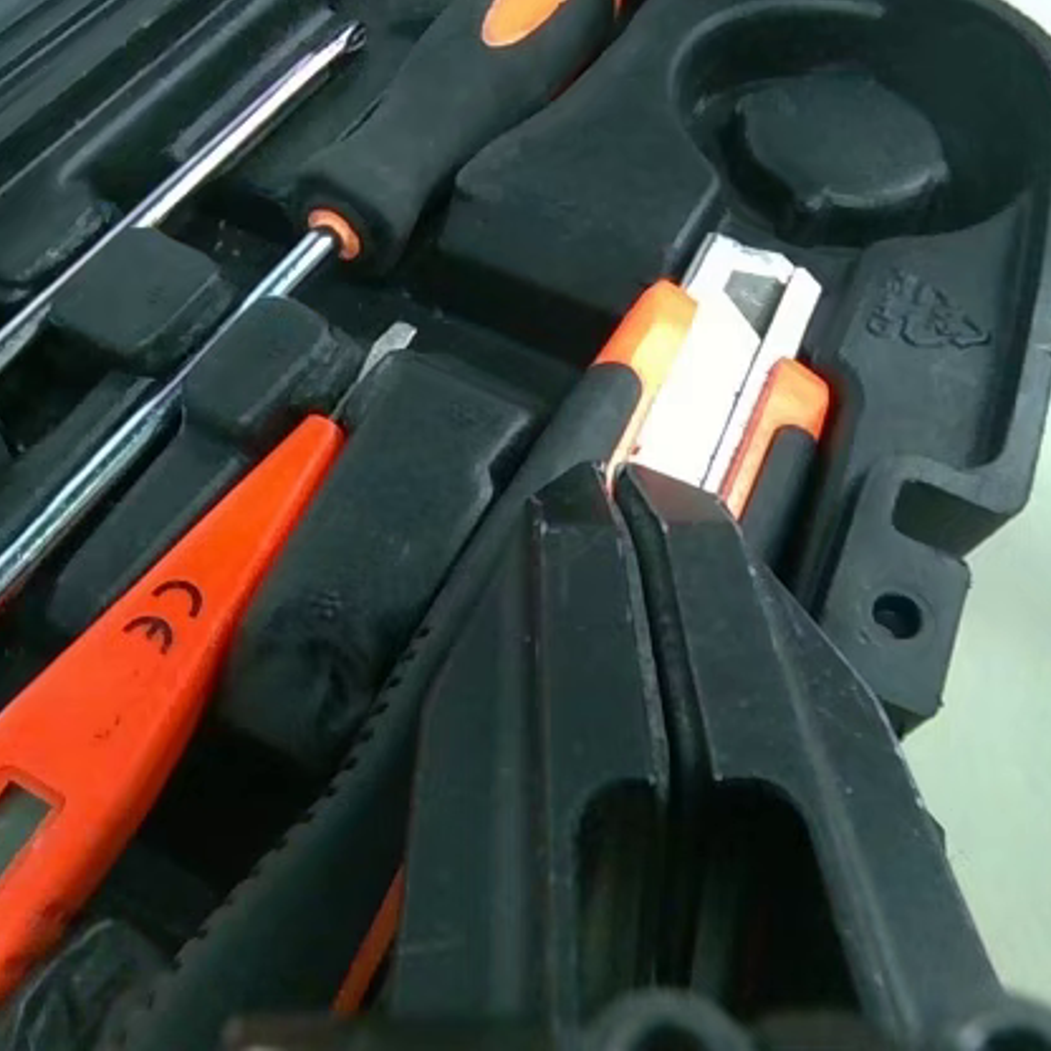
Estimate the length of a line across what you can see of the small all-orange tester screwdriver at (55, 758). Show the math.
Real span ≈ 1.8 cm
Endpoints: (0, 712), (137, 828)
Span in the image = √((137 − 0)² + (828 − 712)²) = 180 px
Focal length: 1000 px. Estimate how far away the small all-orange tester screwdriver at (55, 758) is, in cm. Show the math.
Distance from the camera = focal length × real span ÷ span in the image = 1000 × 1.8 ÷ 180 = 10.0 cm
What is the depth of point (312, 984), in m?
0.07
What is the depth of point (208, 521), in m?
0.11
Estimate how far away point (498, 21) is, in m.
0.16
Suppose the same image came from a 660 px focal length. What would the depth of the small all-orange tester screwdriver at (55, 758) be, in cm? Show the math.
Distance from the camera = focal length × real span ÷ span in the image = 660 × 1.8 ÷ 180 = 6.6 cm
